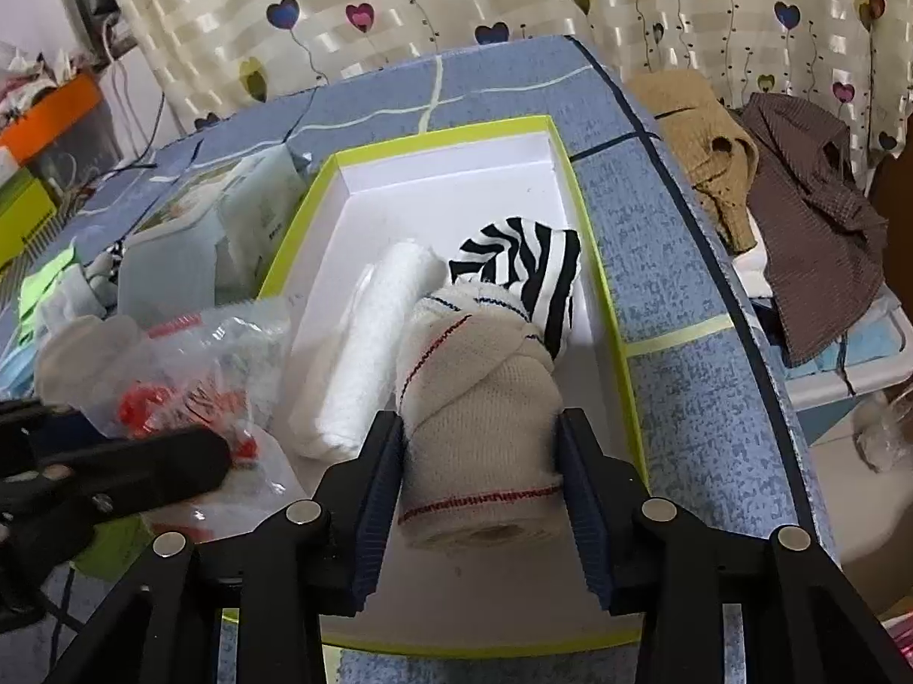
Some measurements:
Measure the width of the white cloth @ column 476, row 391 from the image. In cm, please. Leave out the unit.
4.1

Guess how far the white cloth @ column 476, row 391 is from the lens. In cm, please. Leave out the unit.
11.3

